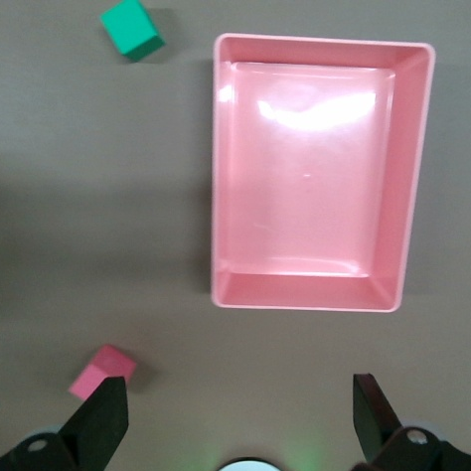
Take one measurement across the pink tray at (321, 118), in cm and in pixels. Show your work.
Physical span ≈ 32.2 cm
Opposite edges: (311, 308), (325, 40)
Apparent span = √((325 - 311)² + (308 - 40)²) = 268 px
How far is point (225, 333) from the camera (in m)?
0.613
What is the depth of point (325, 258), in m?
0.582
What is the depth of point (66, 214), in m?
0.558
